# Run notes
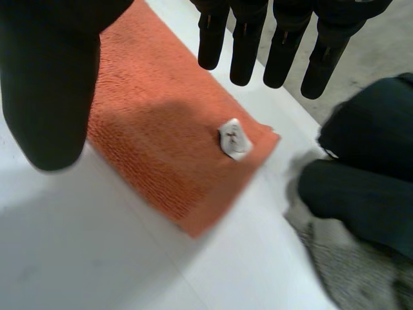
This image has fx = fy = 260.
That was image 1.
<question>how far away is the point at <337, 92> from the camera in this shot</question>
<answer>54.3 cm or so.</answer>
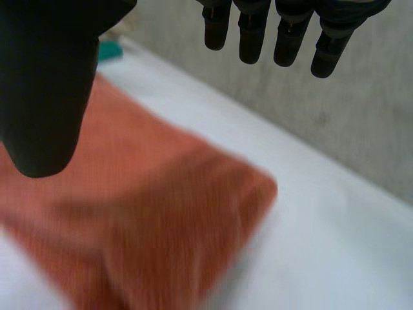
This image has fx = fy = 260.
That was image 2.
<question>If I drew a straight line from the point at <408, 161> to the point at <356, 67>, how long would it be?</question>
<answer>~22.4 cm</answer>
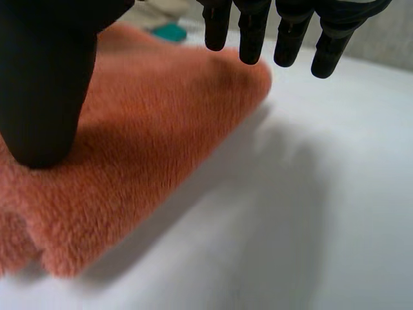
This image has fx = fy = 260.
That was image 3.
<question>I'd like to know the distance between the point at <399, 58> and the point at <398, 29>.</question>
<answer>4.9 cm</answer>
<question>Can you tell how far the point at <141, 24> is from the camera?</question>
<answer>The depth is 42.3 cm.</answer>
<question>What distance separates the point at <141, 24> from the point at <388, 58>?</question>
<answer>Somewhere around 45.5 cm.</answer>
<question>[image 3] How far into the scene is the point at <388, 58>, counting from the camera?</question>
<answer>Approximately 47.3 cm.</answer>
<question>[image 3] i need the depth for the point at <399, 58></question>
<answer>Estimated at 46.3 cm.</answer>
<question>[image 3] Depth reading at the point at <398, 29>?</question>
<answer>44.9 cm from the camera.</answer>
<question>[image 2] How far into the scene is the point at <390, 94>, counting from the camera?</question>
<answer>Close to 51.7 cm.</answer>
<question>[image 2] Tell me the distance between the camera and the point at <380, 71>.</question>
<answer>Roughly 51.7 cm.</answer>
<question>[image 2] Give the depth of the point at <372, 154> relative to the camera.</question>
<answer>Close to 55.5 cm.</answer>
